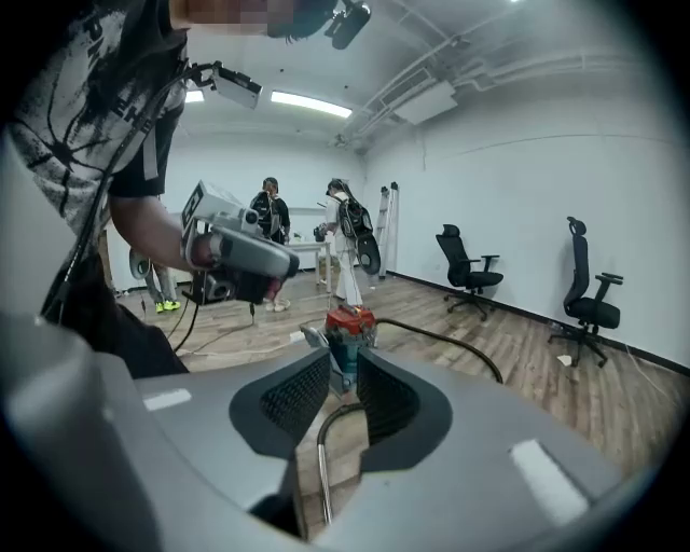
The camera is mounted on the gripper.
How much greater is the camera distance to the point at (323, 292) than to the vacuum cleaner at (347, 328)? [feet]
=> 4.7 feet
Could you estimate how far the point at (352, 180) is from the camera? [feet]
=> 11.3 feet
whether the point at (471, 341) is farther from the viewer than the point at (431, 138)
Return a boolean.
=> False
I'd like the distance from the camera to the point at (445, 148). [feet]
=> 6.3 feet
